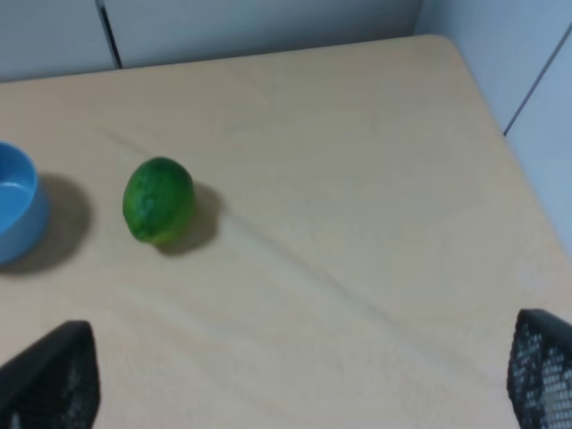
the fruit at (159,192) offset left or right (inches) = 4 left
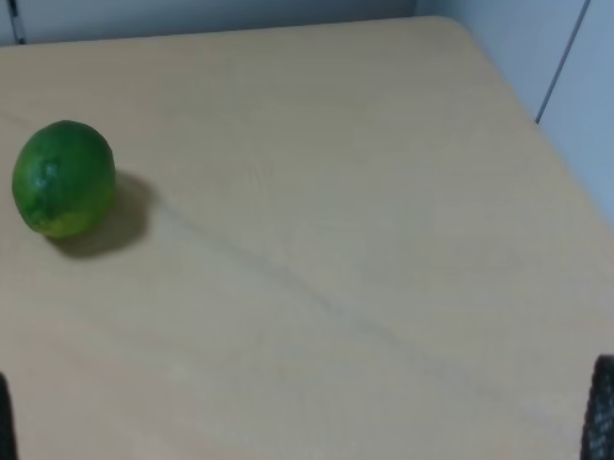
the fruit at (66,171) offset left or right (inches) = 5 left
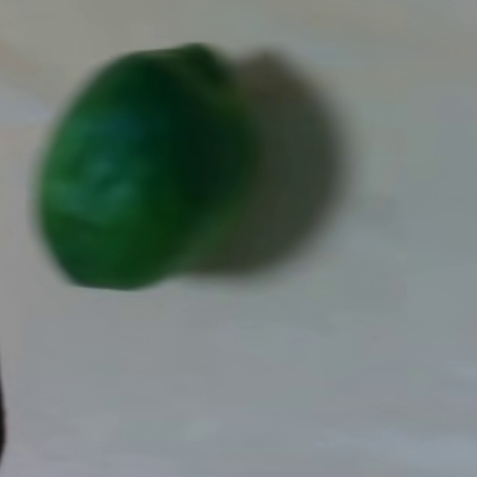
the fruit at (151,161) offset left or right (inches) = 2 left
